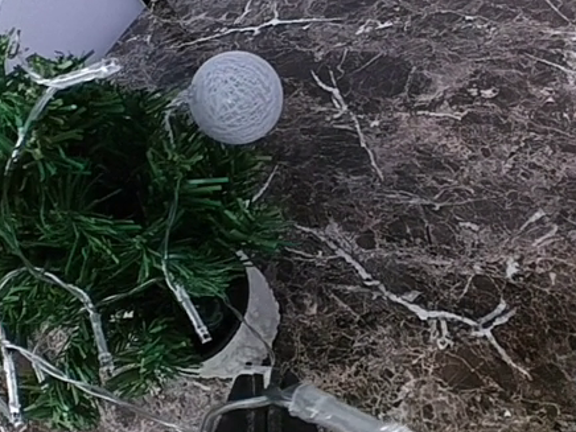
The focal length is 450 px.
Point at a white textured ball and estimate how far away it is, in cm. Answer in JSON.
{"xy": [237, 89], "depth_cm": 22.8}
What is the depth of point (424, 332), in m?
0.28
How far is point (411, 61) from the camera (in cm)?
43.1
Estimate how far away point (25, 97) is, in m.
0.14
